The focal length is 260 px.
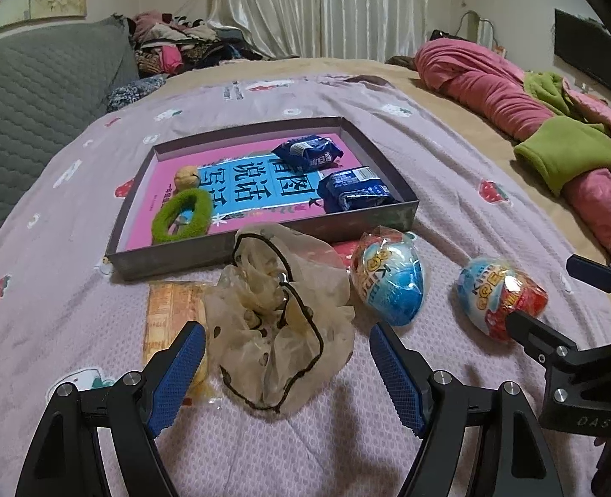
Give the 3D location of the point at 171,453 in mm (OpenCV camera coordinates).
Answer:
(-80, 126, 106)

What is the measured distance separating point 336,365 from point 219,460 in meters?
0.093

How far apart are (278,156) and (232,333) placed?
0.259 metres

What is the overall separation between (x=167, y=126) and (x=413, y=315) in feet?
1.775

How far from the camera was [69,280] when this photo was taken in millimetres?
187

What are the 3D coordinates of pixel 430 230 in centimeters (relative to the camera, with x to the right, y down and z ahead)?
(12.5, -1.8, 24.0)

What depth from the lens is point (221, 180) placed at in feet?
1.001

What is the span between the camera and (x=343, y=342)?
0.129 metres

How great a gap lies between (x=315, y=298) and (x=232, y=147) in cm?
31.3

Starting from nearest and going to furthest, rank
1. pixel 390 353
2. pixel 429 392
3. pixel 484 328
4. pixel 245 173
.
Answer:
pixel 429 392 → pixel 390 353 → pixel 484 328 → pixel 245 173

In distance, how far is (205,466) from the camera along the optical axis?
0.104 metres

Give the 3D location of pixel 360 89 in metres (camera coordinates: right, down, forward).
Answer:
(0.152, -0.427, 0.596)

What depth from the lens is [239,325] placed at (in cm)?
13.4

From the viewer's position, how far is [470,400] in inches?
2.48

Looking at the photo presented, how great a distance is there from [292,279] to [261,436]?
0.096 metres

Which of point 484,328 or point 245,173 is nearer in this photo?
point 484,328

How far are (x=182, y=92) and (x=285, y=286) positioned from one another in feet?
2.762

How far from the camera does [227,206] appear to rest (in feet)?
0.888

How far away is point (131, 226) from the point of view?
0.246 metres

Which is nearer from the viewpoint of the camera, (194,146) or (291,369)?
(291,369)

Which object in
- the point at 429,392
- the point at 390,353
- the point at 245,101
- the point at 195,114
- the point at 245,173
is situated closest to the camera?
the point at 429,392

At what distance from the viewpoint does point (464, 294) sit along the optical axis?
0.168 m
